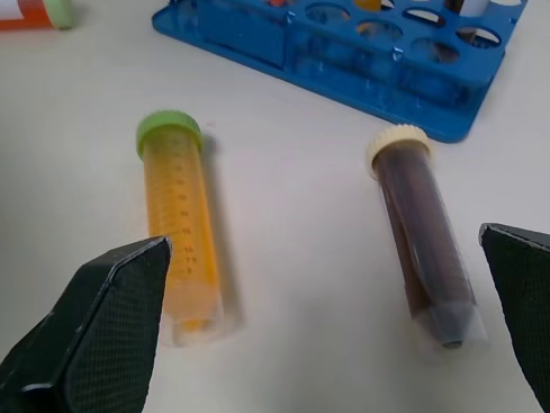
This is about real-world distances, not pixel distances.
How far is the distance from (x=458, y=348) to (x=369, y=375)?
0.04m

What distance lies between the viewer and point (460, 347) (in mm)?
179

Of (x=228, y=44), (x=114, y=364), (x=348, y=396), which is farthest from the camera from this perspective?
(x=228, y=44)

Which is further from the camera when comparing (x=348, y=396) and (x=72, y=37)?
(x=72, y=37)

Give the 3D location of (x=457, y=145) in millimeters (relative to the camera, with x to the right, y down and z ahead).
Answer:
(111, -37, 272)

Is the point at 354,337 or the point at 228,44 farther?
the point at 228,44

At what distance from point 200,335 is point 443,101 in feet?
0.69

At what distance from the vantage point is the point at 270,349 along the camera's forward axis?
6.96 inches

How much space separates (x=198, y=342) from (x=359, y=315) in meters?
0.07

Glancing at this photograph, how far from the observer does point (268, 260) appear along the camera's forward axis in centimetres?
20.5

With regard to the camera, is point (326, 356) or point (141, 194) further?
point (141, 194)

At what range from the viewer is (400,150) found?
23.1 cm

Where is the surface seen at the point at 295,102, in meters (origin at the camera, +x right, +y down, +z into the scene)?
(0.013, -0.067, 0.291)

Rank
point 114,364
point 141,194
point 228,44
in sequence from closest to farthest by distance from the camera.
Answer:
point 114,364 → point 141,194 → point 228,44

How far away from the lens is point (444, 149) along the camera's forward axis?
0.881 feet

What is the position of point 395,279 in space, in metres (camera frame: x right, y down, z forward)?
(0.055, 0.034, 0.203)

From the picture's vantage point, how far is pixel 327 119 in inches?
11.08

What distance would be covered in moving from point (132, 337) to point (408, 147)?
19.1cm

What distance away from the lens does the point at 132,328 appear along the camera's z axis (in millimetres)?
76

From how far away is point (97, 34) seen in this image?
32.6 cm

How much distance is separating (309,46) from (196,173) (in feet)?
0.42

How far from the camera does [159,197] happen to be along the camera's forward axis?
19.8cm

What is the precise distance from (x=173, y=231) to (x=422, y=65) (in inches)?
6.59
